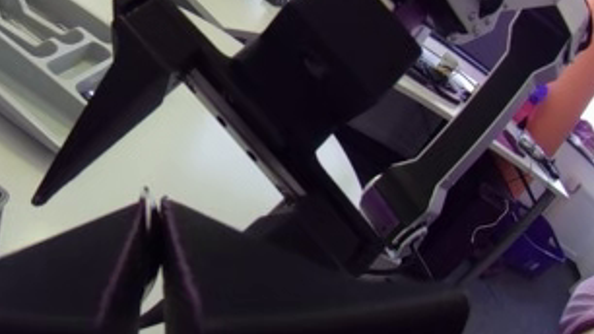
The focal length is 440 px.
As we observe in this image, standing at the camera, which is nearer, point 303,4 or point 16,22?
point 303,4

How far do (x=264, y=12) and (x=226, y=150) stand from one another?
73.6cm

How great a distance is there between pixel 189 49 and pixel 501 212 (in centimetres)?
175.9

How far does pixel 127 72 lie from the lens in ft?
0.575

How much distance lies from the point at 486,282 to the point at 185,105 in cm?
217.9

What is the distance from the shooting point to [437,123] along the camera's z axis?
2.393m

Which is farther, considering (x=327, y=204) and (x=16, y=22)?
(x=16, y=22)

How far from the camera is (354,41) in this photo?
133mm

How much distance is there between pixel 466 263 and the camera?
7.230 ft

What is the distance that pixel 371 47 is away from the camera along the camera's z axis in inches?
5.27

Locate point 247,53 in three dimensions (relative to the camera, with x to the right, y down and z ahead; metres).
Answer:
(-0.019, -0.044, 0.167)

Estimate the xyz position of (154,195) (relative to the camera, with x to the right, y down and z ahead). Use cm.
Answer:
(-16.6, 3.5, 50.0)

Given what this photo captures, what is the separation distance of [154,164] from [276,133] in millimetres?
403

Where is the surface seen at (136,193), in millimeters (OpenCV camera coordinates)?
(-184, 33, 488)

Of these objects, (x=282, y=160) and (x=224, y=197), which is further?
(x=224, y=197)

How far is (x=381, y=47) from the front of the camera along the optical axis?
13.4cm

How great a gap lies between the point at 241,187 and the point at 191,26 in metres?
0.431

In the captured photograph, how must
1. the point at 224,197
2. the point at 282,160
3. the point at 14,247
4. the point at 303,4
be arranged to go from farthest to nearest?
1. the point at 224,197
2. the point at 14,247
3. the point at 282,160
4. the point at 303,4

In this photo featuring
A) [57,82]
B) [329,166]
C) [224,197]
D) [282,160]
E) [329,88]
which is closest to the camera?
[329,88]

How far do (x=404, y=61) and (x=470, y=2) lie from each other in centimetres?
12.9

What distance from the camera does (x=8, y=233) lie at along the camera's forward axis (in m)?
0.351

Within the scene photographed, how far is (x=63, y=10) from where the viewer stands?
0.623 m

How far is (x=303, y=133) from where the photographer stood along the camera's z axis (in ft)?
0.570
